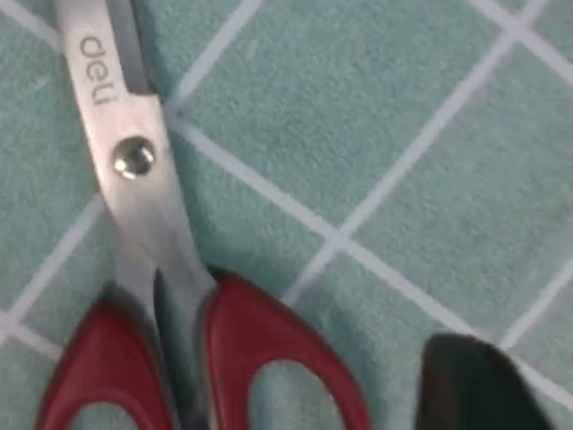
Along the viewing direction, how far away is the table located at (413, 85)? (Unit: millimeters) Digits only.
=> 180
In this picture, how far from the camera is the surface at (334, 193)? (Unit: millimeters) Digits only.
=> 185
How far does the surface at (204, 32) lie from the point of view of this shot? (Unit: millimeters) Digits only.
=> 171
